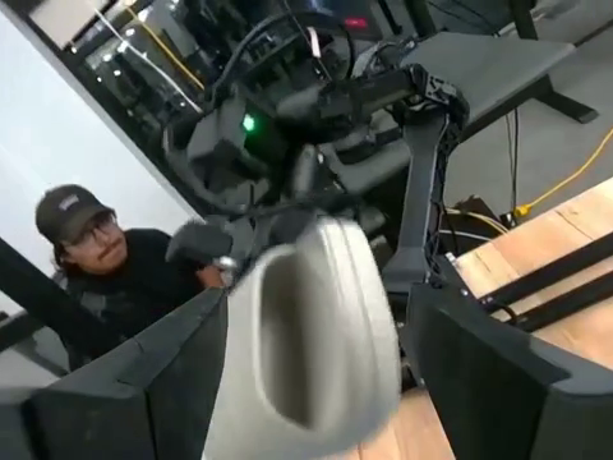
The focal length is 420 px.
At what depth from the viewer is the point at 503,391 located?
0.069 m

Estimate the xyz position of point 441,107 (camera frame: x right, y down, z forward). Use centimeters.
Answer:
(17.7, -16.1, 55.5)

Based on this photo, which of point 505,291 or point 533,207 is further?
point 533,207

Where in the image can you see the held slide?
[314,320]

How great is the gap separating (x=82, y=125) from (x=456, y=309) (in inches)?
126.54

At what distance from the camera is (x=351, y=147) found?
773 millimetres

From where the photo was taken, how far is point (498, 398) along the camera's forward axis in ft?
0.230

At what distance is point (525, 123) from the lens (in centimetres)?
230.9

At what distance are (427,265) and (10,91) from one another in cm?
301.0

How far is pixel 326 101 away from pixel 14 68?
299.5 centimetres

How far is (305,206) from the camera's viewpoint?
12.28 inches

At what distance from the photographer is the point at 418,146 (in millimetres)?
548

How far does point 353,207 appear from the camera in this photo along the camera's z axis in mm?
311

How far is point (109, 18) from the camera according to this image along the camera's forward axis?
9.669 feet

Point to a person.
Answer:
[83,256]

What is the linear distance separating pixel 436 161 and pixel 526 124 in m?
2.091

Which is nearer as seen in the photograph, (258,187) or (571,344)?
(258,187)

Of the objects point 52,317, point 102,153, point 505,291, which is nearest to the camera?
point 52,317

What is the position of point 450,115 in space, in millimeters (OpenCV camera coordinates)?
(189, -151, 558)
